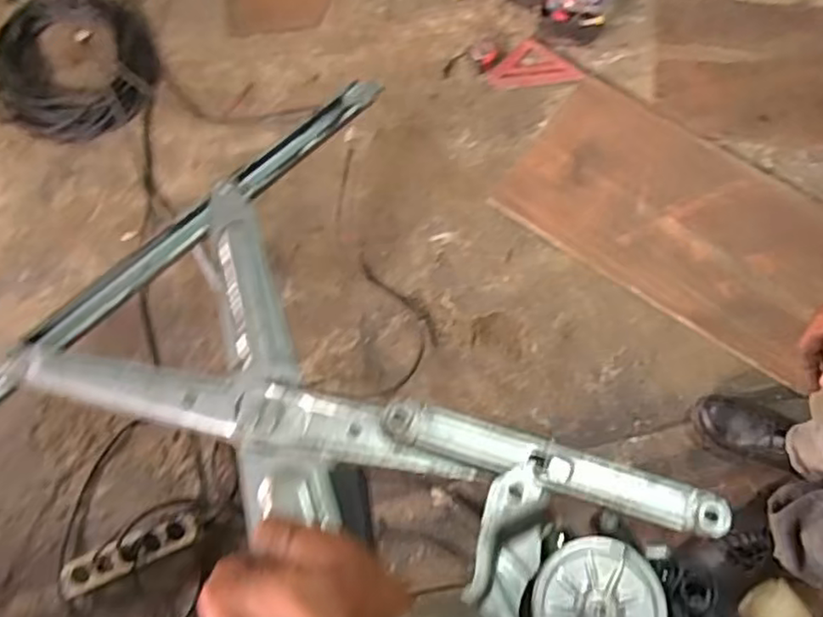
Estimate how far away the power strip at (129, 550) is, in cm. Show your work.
Edges: (58, 586), (198, 520)
Real size ≈ 27.2 cm
Apparent size = √((198 - 58)² + (586 - 520)²) = 155 px
Focal length ≈ 640 px
Distance from the camera = focal length · real size / apparent size = 640 · 27.2 / 155 = 112.3 cm
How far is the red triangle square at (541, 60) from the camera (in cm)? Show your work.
Edges: (485, 77), (584, 71)
Real size ≈ 23.1 cm
Apparent size = √((584 - 485)² + (77 - 71)²) = 99 px
Distance from the camera = focal length · real size / apparent size = 640 · 23.1 / 99 = 149.3 cm
